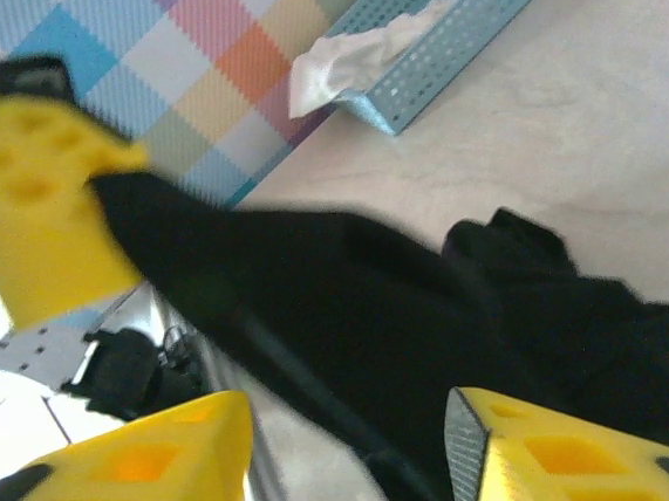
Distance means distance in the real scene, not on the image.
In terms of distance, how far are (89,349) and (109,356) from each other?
1.9 cm

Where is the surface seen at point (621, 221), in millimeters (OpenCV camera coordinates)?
(237, -24, 373)

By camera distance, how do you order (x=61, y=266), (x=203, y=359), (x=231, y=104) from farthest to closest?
(x=231, y=104)
(x=203, y=359)
(x=61, y=266)

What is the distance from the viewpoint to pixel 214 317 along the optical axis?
11.2 centimetres

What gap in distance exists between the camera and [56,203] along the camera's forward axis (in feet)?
0.346

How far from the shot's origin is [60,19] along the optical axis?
1.822 feet

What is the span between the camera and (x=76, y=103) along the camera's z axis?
138 millimetres

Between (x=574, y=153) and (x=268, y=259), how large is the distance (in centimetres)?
41.4

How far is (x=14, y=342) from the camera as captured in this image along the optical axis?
1.387 feet

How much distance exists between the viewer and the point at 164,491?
0.059 m

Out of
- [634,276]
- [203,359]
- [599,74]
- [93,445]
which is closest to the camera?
[93,445]

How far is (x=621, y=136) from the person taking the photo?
412mm

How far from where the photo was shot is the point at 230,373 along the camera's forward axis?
54.4 centimetres

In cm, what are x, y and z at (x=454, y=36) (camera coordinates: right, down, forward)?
(14.6, -26.1, 55.1)

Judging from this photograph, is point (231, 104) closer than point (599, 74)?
No

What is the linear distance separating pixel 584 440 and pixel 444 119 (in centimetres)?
53.5

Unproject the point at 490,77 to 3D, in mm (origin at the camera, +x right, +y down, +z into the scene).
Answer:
(190, -211, 552)

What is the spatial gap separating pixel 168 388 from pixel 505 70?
0.533m

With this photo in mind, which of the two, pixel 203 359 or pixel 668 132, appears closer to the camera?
pixel 668 132

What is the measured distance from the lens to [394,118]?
0.575 m

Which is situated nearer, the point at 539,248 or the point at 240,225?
the point at 240,225

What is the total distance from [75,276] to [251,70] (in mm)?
647

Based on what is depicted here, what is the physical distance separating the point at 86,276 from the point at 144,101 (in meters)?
0.616
